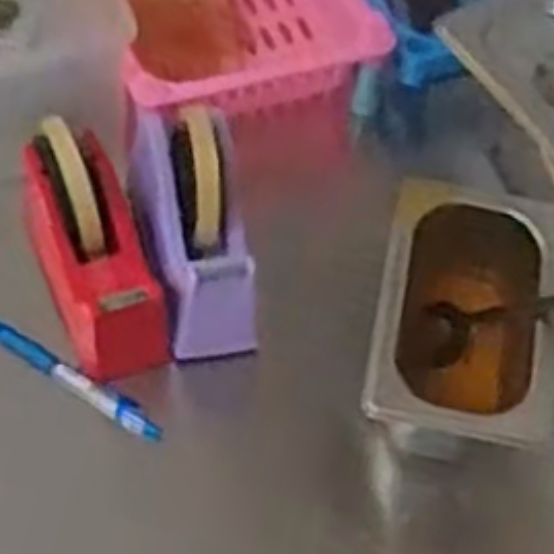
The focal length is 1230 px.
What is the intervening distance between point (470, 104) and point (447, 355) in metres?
0.25

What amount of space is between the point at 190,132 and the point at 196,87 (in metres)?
0.11

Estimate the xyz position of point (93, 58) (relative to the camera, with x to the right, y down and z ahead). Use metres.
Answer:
(-0.126, -0.149, 0.855)

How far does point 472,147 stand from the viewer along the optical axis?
949mm

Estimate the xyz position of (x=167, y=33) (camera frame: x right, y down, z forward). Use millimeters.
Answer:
(-83, -183, 945)

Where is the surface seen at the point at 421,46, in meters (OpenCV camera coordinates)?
(0.108, -0.171, 0.932)

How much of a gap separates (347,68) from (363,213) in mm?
112

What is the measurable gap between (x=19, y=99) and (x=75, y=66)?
45mm

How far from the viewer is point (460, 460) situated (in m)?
0.80

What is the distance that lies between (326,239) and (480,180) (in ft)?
0.42

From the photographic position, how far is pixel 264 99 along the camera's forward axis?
0.93 m

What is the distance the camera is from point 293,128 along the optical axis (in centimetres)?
96.5

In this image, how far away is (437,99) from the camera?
0.96 metres

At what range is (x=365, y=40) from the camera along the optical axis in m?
0.93

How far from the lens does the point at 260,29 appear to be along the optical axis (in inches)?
38.38

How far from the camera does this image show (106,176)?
0.82 m

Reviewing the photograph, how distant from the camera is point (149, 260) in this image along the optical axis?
836 mm
